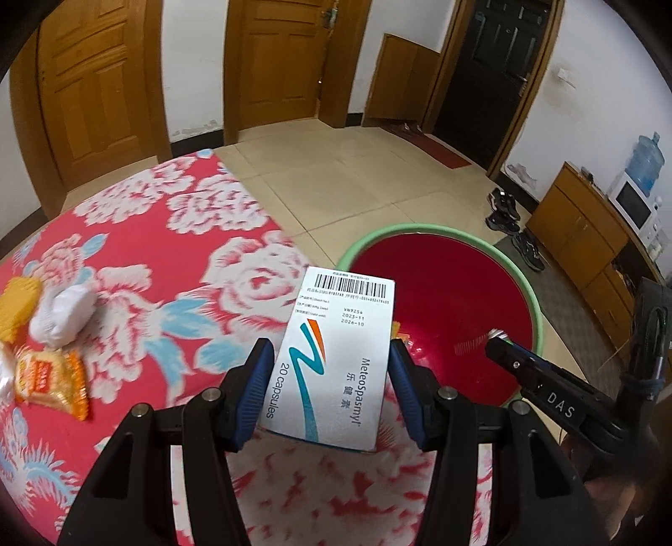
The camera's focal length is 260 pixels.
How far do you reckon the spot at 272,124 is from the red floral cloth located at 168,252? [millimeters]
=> Approximately 1973 mm
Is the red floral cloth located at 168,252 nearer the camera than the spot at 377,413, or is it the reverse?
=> The spot at 377,413
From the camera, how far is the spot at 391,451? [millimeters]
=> Approximately 124 mm
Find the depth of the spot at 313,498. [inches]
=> Approximately 4.0 in
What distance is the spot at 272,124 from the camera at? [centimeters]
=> Approximately 173.2 cm
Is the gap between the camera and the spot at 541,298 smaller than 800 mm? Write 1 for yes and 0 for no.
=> 0
